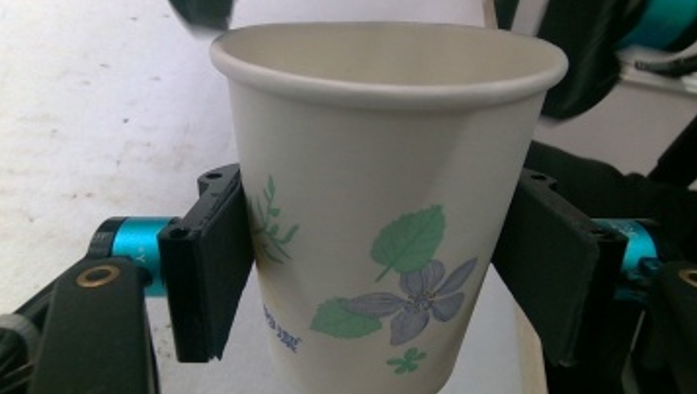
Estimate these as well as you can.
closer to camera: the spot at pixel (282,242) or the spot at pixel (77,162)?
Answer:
The spot at pixel (282,242)
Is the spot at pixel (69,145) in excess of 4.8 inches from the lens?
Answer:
Yes
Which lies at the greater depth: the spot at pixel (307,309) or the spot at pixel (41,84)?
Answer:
The spot at pixel (41,84)
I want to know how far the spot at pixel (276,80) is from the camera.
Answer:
2.4 inches
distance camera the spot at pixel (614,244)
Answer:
2.7 inches
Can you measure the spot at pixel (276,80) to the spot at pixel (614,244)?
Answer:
2.3 inches
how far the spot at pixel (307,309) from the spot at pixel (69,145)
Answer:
7.5 inches
